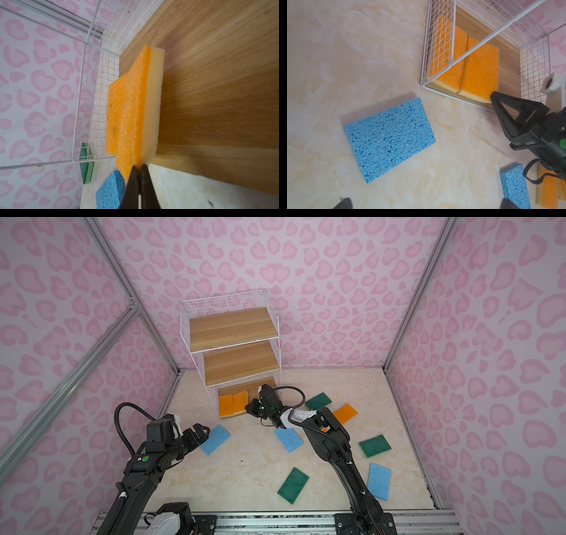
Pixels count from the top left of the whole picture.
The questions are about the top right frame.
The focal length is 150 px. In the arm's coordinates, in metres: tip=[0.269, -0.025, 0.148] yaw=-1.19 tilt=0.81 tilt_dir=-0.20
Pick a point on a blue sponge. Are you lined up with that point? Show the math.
Blue sponge: at (389, 138)
Going straight down, the gripper lands at: (375, 177)
Error right in the image ≈ 0.017 m
Error up in the image ≈ 0.048 m
Image right, in the arm's axes = (cos(yaw), sin(yaw)) = (cos(-1.19), sin(-1.19)) = (0.372, -0.928)
Image up, in the arm's axes = (-sin(yaw), cos(yaw)) = (0.928, 0.372)
Move = error right × image right + error up × image up = 0.017 × (0.372, -0.928) + 0.048 × (0.928, 0.372) = (0.051, 0.002) m
Target = tip + move = (0.269, -0.025) + (0.051, 0.002) = (0.320, -0.023) m
Distance to move = √(0.051² + 0.002²) = 0.051 m
Lined up (within 0.02 m)? 0.051 ≥ 0.02, so no
